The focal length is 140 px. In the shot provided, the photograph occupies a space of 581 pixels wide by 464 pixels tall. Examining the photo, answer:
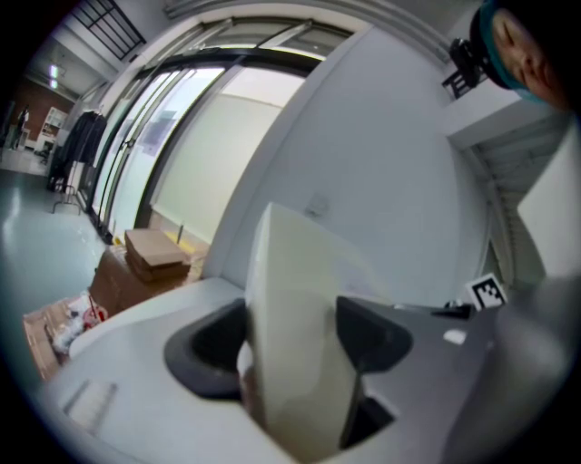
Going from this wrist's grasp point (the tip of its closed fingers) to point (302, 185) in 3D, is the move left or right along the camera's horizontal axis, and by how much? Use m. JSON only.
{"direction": "right", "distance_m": 0.044}

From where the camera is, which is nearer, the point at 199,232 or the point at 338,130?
the point at 338,130

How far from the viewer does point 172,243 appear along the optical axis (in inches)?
20.15

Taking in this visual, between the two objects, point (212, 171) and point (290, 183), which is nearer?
point (290, 183)

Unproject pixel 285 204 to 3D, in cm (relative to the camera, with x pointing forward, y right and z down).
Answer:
(60.0, -2.6, -12.2)

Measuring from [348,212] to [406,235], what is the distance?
0.377 m

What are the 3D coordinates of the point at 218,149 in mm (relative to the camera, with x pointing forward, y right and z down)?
(903, -572, -651)

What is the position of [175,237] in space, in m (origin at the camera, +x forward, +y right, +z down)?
(0.749, -0.766, 0.041)

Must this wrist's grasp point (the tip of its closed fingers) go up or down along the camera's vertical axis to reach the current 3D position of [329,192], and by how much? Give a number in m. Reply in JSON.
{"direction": "up", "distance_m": 0.235}

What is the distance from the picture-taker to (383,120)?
599mm

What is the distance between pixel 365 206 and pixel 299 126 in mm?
519

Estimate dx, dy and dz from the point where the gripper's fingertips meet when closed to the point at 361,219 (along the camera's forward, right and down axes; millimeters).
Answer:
(500, 328, -111)

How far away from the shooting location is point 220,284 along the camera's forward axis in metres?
0.539

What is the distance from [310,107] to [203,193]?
3.025 ft

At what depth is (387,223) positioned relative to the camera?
0.613 meters

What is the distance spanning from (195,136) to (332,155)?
45.49 inches

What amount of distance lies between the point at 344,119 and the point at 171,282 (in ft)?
3.717

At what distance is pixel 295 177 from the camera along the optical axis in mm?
598

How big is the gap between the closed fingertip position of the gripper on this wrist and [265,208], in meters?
0.525

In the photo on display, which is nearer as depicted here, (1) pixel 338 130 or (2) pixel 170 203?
(1) pixel 338 130

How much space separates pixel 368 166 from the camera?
0.604m

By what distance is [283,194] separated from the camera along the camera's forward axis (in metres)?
0.598

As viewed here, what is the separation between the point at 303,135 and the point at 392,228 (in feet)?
2.147

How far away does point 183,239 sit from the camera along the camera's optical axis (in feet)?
2.905

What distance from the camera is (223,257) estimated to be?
1.897ft
